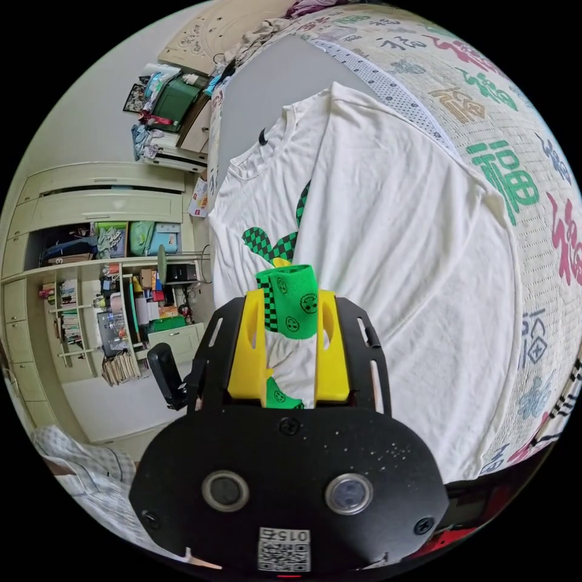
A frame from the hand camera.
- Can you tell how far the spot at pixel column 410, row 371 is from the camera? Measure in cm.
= 19.8
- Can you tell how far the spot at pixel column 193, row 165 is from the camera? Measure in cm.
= 146.9
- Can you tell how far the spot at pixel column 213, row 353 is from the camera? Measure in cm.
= 7.3
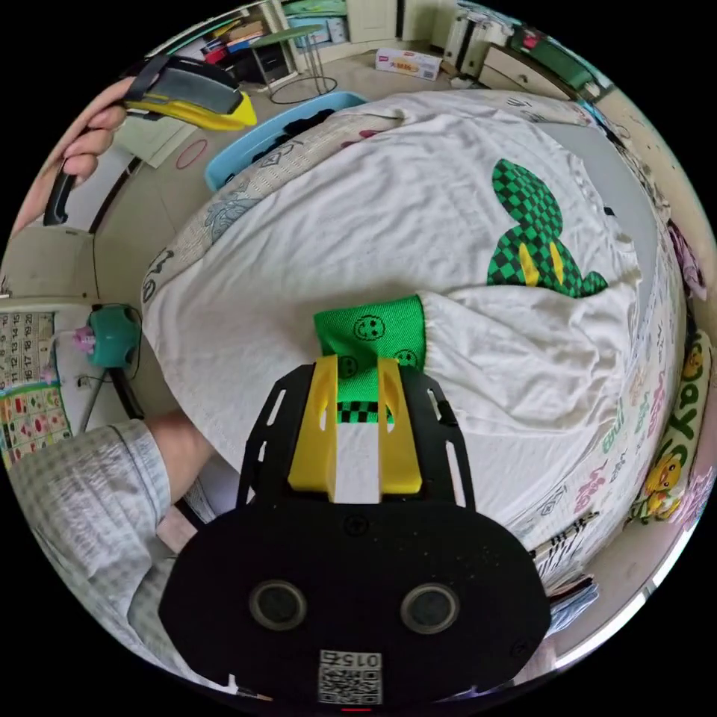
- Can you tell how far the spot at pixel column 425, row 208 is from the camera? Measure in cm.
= 21.9
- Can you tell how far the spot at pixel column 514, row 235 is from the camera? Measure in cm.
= 21.6
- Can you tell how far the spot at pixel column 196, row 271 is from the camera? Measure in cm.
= 23.7
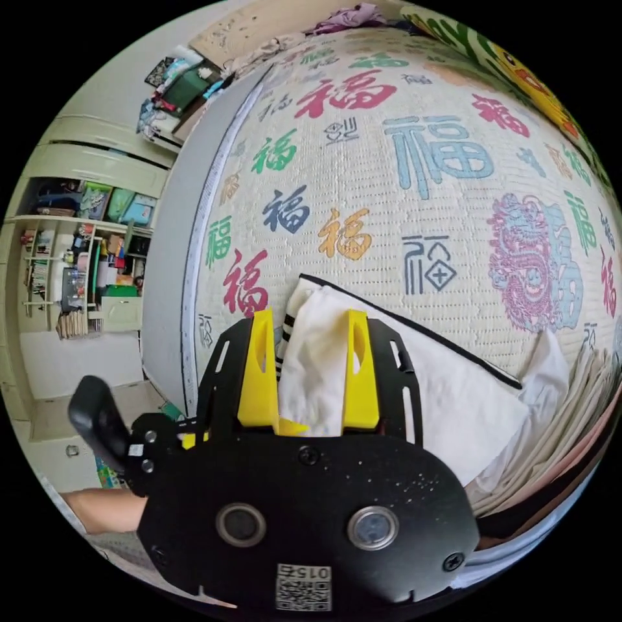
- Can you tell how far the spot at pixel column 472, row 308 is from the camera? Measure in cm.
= 18.5
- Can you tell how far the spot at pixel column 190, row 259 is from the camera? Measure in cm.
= 46.9
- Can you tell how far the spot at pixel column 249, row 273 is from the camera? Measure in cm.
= 35.4
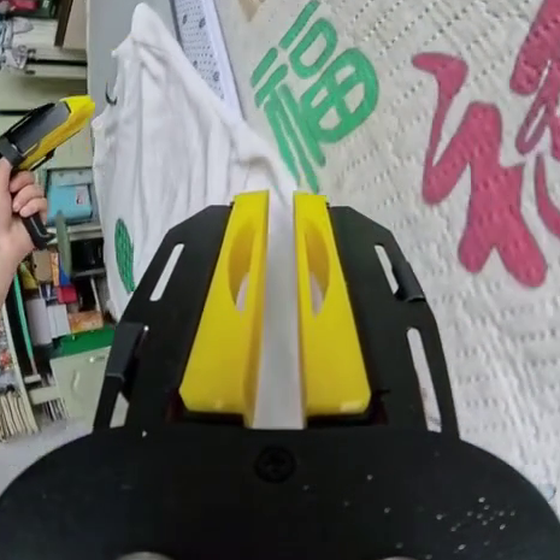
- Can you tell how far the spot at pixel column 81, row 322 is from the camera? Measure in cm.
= 276.5
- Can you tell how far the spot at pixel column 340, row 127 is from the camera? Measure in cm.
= 21.8
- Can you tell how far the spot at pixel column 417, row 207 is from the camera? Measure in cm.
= 18.9
